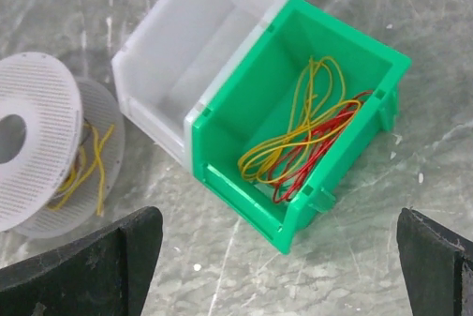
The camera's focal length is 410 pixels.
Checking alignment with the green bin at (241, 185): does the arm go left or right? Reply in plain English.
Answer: It's left for the green bin at (241, 185).
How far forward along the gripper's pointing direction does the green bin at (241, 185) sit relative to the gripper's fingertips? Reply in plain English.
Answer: Close to 14.0cm.
